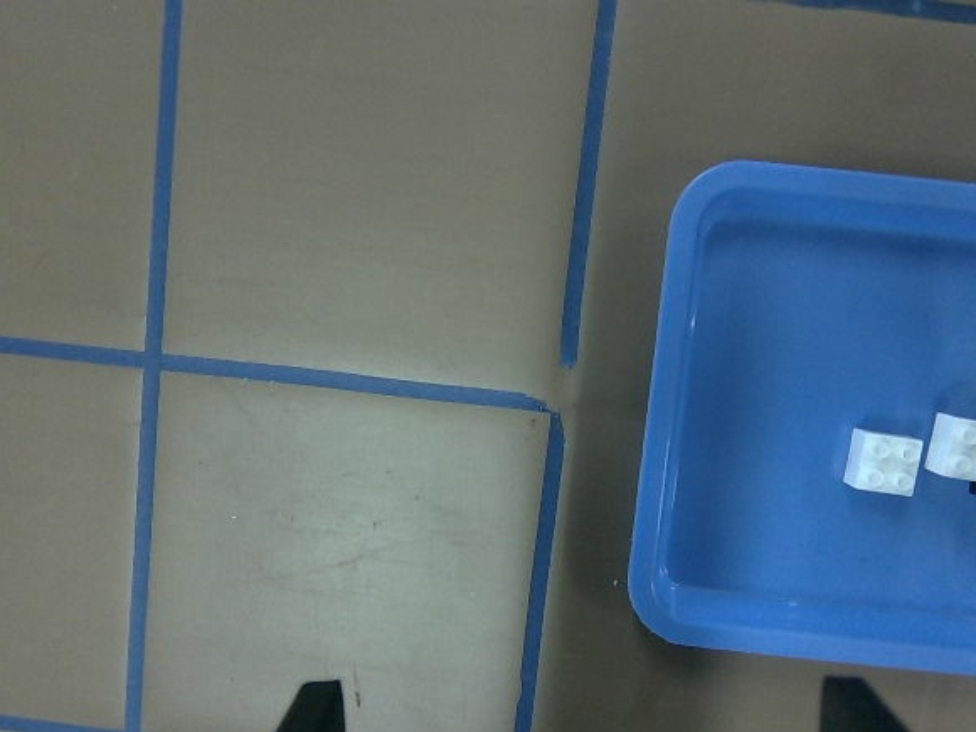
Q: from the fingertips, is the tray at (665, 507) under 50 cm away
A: yes
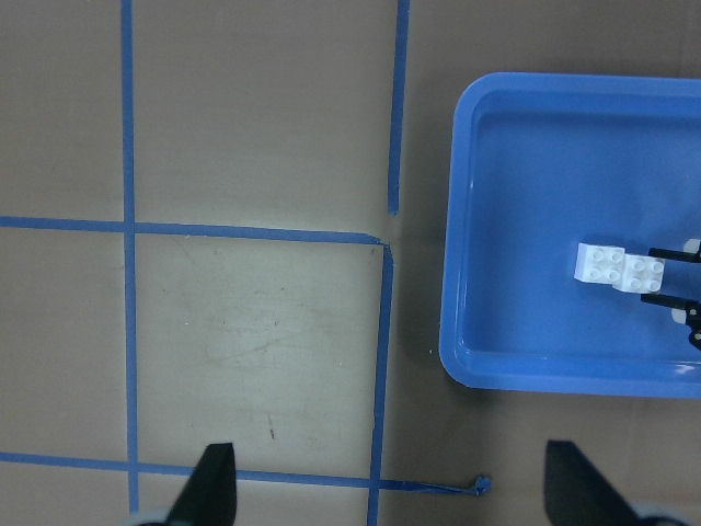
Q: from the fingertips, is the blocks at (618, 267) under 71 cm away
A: yes
